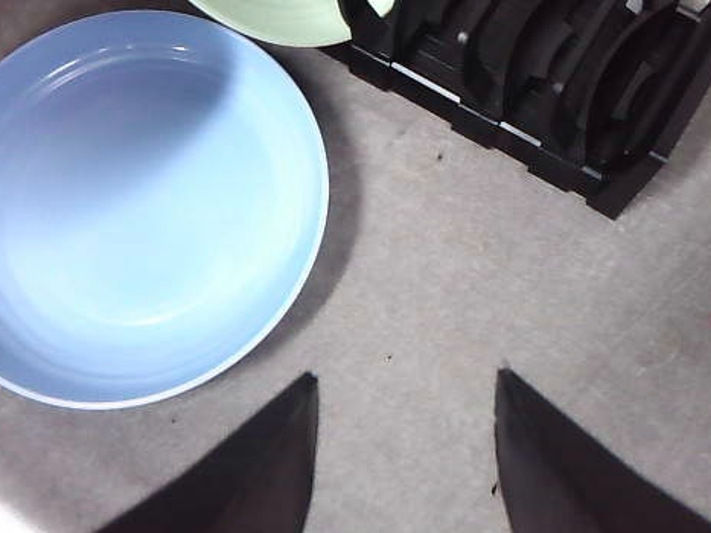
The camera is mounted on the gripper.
How much more forward travel do the fingers need to be level with the blue plate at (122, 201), in mm?
Answer: 229 millimeters.
How far do I need to slide sideways to line up with the blue plate, in mm?
Answer: Left: 144 millimeters.
